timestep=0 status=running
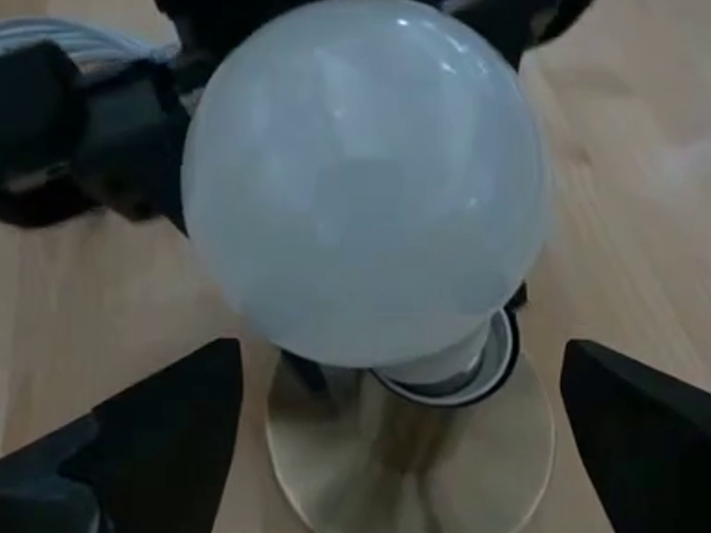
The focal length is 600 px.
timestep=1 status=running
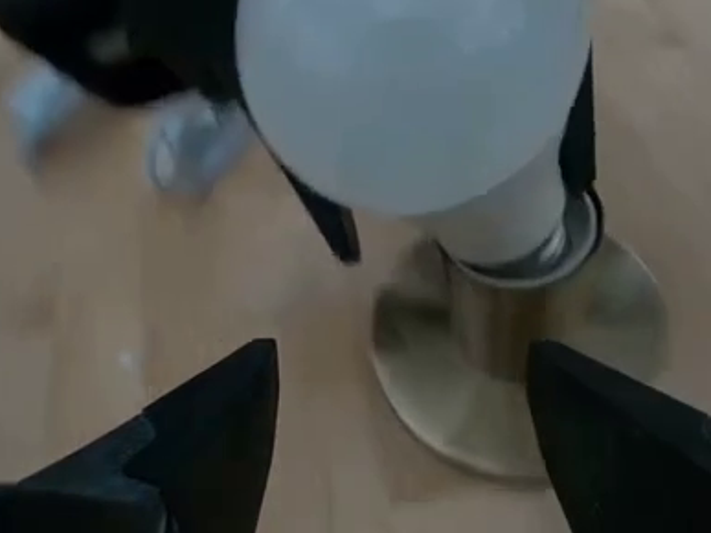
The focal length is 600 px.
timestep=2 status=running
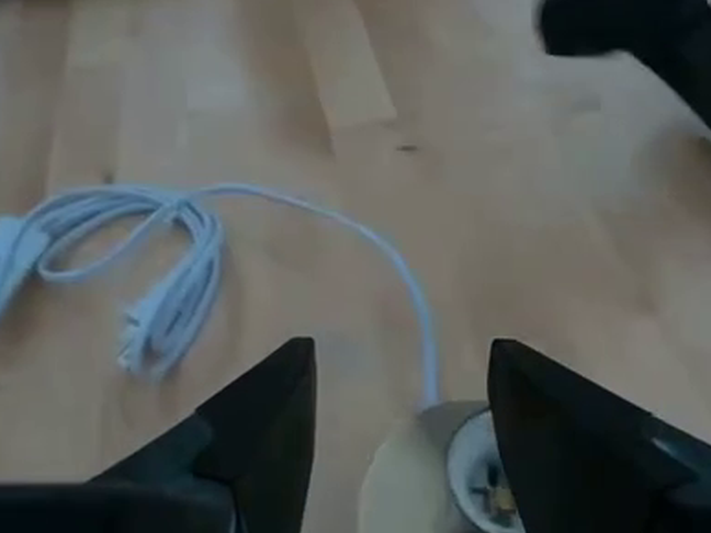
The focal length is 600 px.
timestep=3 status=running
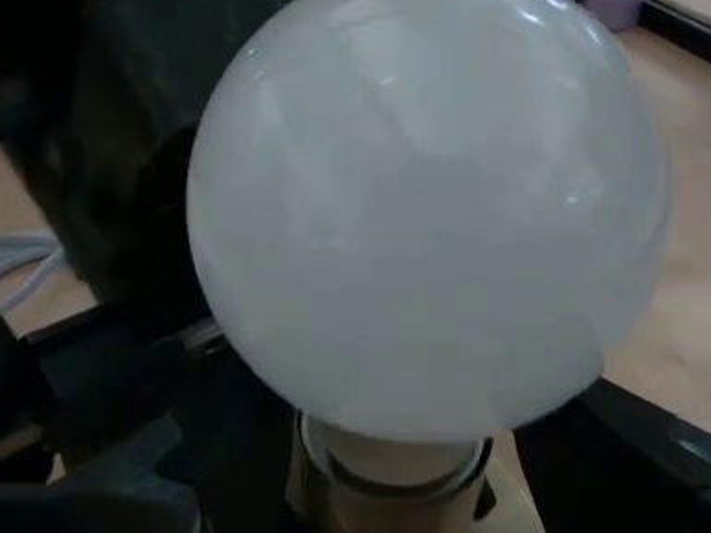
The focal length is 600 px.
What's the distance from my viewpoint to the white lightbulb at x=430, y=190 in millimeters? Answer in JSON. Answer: {"estimate_mm": 65}
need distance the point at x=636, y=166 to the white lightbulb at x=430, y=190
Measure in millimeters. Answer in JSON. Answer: {"estimate_mm": 26}
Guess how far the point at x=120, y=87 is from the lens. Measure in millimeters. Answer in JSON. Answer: {"estimate_mm": 115}
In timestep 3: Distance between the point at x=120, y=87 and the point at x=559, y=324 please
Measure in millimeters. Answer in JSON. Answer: {"estimate_mm": 93}
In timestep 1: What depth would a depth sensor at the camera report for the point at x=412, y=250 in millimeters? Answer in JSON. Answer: {"estimate_mm": 241}
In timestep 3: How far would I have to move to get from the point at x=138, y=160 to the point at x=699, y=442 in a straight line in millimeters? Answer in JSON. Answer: {"estimate_mm": 104}
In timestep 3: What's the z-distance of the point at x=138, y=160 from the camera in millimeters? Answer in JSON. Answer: {"estimate_mm": 117}
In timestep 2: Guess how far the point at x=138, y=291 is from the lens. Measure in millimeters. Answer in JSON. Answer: {"estimate_mm": 303}
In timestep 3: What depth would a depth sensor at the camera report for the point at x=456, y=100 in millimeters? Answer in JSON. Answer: {"estimate_mm": 66}
